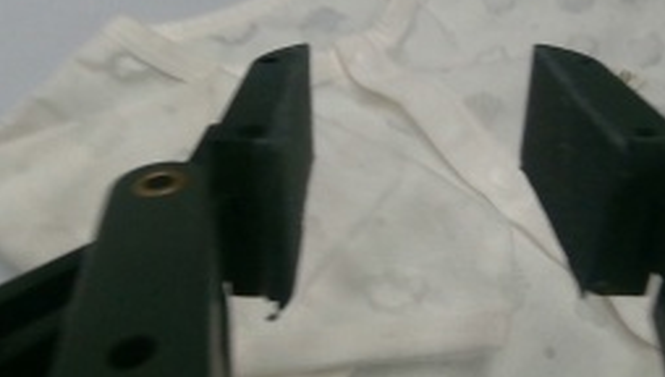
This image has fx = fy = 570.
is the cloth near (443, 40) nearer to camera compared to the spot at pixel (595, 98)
no
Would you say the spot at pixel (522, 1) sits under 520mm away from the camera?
yes
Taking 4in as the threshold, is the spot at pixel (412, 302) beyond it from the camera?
yes
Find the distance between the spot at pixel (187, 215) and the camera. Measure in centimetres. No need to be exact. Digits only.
7
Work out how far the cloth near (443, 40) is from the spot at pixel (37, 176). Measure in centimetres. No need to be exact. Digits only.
14
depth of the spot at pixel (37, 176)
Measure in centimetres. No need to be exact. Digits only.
17
